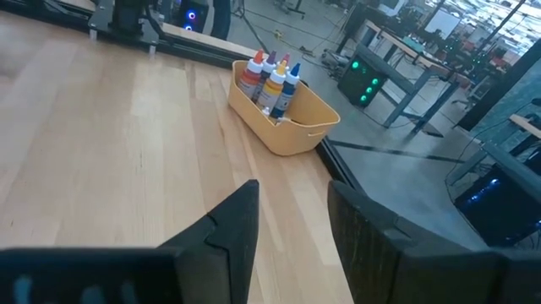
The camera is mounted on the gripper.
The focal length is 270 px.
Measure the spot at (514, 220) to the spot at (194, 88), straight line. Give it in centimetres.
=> About 264.8 cm, straight-line.
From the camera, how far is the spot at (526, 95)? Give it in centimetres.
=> I'd estimate 332.3 cm.
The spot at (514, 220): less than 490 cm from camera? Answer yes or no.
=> Yes
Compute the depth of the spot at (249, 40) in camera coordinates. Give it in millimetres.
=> Close to 3598 mm.
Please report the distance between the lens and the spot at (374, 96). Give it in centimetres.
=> Estimated at 347.7 cm.
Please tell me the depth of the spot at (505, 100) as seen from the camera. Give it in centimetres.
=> Estimated at 350.7 cm.
